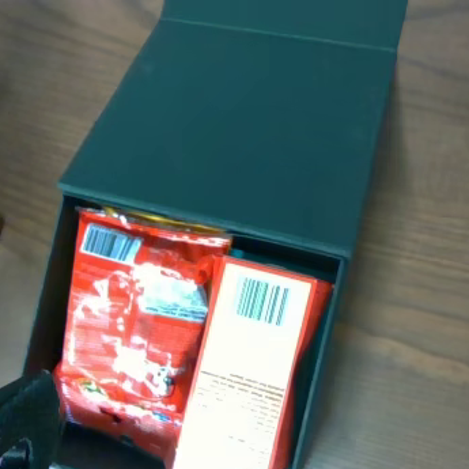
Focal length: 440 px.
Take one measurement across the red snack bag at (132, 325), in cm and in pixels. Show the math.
Real size ≈ 16.3 cm
Edge pixels: (107, 433), (156, 223)
Apparent size = √((156 - 107)² + (433 - 223)²) = 216 px
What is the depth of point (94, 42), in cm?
39.0
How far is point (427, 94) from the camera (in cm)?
33.7
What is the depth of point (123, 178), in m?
0.29
